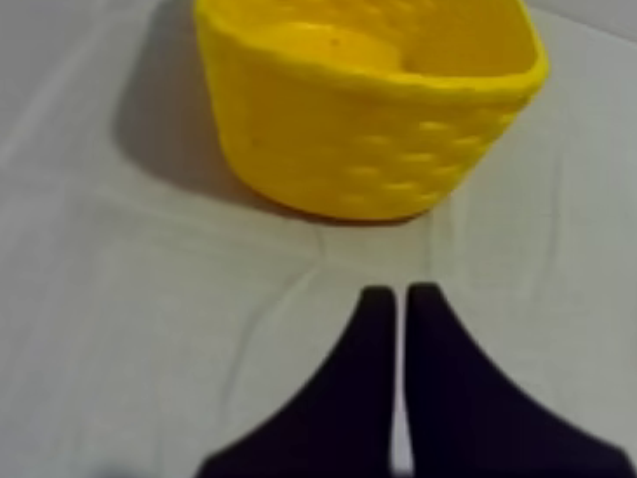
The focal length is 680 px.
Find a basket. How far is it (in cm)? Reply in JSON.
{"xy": [385, 13], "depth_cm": 52.3}
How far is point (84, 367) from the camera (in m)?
0.282
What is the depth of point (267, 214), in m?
0.388
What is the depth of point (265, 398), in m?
0.298
